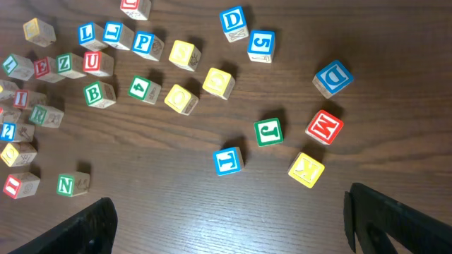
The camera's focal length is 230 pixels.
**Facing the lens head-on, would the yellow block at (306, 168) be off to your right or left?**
left

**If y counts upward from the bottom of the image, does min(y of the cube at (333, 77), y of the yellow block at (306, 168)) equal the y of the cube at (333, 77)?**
no

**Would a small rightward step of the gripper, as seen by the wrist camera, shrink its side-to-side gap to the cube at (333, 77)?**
yes

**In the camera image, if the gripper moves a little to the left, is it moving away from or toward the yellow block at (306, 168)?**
away from

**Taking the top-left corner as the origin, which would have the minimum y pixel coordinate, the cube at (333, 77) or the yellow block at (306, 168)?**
the cube

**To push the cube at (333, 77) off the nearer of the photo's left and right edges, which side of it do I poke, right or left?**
left

